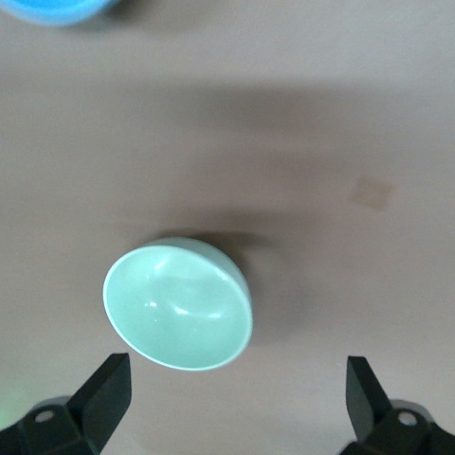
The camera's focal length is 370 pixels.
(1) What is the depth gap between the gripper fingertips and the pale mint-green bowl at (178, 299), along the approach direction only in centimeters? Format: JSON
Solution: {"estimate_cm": 19.4}
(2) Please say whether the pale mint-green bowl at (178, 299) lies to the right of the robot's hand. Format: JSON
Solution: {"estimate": false}
